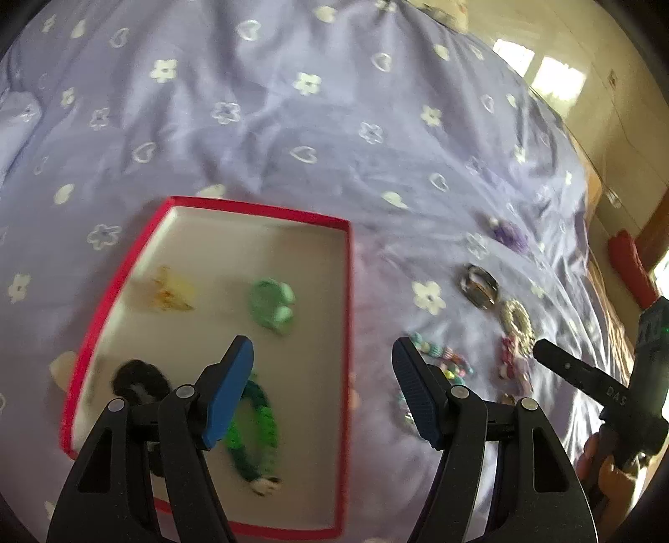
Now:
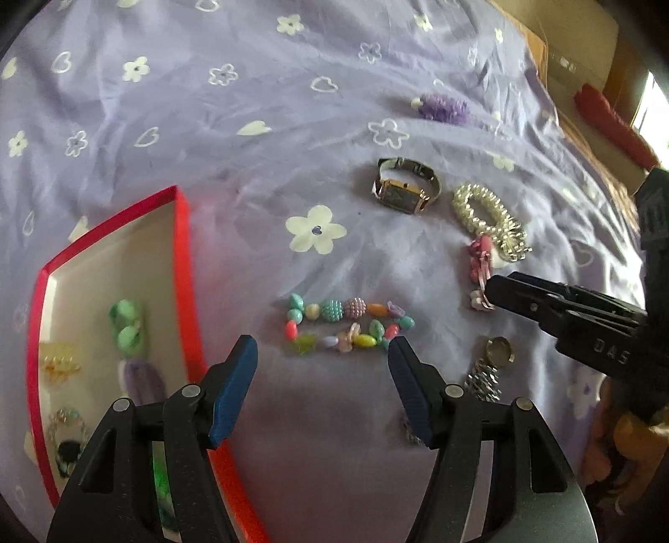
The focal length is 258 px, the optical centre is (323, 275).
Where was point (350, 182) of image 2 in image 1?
[451, 273]
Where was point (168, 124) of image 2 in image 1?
[323, 152]
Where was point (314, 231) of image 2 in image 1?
[428, 297]
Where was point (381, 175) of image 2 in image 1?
[470, 276]
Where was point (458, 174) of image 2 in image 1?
[508, 290]
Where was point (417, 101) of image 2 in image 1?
[494, 222]
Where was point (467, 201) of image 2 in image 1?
[511, 311]
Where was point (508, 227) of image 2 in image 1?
[528, 334]
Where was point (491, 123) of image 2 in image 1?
[536, 253]
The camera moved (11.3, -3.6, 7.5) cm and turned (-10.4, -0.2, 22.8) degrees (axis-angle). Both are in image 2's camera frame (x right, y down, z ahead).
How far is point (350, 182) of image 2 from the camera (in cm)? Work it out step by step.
Match in image 1: (451, 273)
Lens distortion: too large to triangulate
Estimated depth ≈ 20.6 cm
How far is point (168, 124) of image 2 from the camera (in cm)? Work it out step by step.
Match in image 1: (323, 152)
Lens distortion: too large to triangulate
Estimated depth ≈ 23.8 cm
